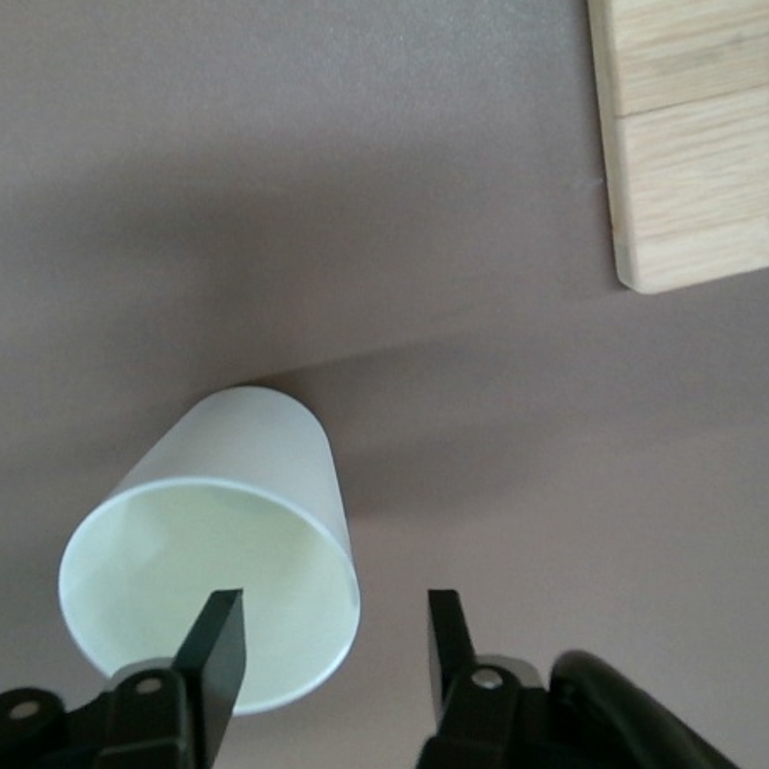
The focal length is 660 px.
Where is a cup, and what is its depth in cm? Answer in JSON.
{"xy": [232, 506], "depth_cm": 23.8}
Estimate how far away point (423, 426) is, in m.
0.237
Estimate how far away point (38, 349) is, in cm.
22.0
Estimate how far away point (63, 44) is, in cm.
18.7
